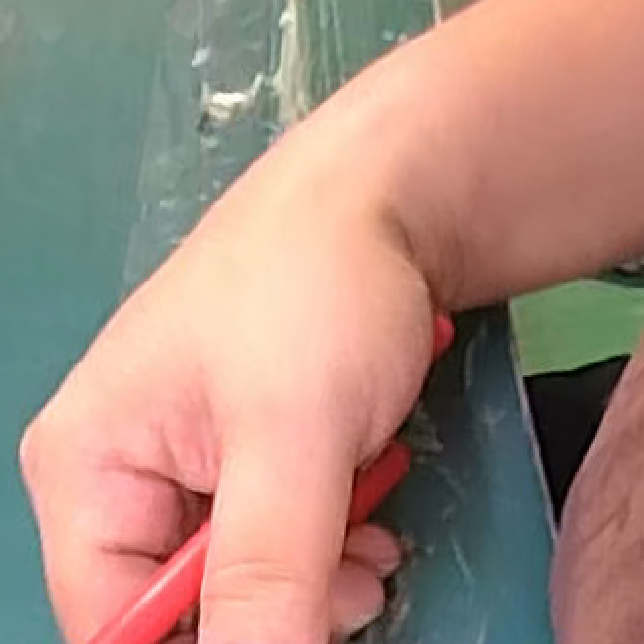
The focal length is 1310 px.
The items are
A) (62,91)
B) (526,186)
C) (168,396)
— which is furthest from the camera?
(62,91)

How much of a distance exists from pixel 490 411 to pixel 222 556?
11.2 centimetres

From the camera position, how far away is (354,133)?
0.254 meters

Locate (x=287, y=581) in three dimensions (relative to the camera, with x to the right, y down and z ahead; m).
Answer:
(-0.005, 0.042, 0.208)

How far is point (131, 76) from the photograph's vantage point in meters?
0.354

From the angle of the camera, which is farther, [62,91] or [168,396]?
[62,91]

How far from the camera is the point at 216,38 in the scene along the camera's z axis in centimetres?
35.9

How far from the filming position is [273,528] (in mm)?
209

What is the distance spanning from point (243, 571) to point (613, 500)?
76mm

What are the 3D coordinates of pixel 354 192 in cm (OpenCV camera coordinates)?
(0.6, -2.3, 24.2)

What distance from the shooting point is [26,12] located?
36.7 cm

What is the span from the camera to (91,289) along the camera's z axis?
328mm

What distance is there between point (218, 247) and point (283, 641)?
2.83 inches

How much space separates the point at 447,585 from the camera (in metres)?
0.287

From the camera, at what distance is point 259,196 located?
9.61 inches

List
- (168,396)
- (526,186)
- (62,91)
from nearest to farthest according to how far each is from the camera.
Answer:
(168,396), (526,186), (62,91)

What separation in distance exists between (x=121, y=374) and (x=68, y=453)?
0.058 feet

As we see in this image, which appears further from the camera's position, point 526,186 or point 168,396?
point 526,186

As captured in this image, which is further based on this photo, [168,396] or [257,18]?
[257,18]

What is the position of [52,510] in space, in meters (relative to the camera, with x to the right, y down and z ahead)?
(-0.048, 0.033, 0.233)

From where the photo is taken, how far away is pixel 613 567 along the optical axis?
0.785ft

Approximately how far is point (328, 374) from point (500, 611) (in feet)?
0.311

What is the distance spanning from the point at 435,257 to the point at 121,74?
0.432 feet
